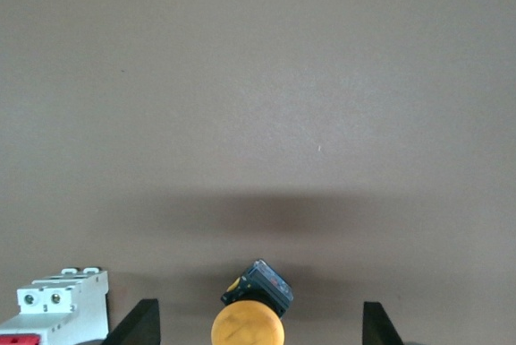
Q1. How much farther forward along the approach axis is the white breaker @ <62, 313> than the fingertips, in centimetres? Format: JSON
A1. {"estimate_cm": 5.4}

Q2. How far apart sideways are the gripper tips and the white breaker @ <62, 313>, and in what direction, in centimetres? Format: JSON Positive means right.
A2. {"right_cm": -13.3}

